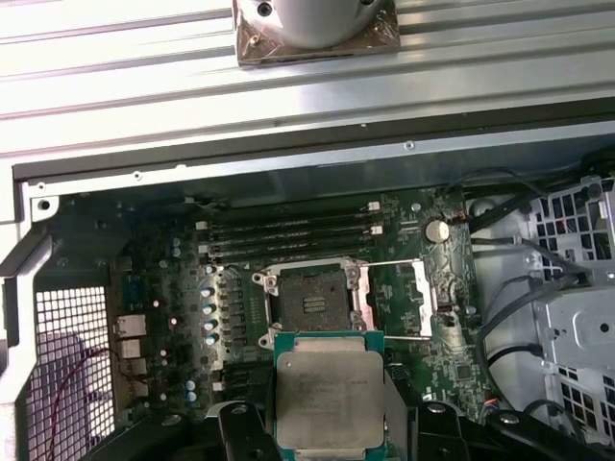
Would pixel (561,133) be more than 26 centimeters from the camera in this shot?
Nope.
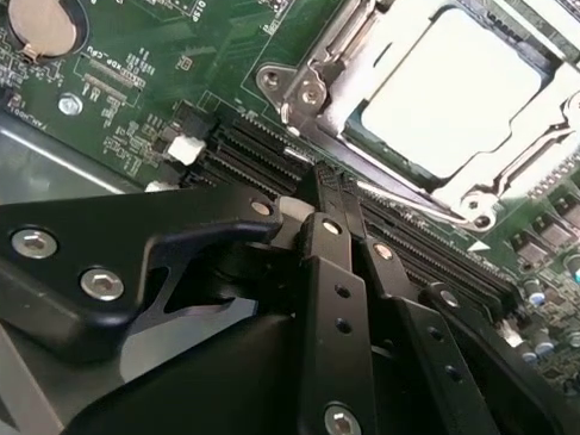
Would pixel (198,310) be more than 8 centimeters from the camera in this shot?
Yep.
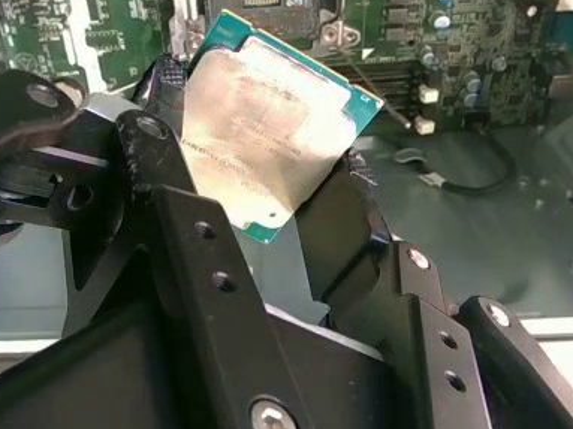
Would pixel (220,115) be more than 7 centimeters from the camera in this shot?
Yep.
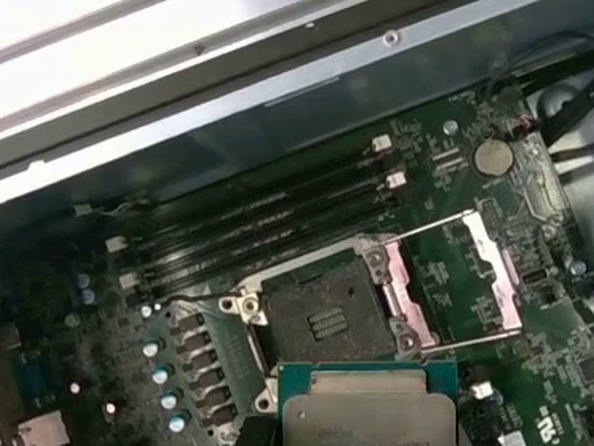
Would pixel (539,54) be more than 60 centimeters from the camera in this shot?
Nope.
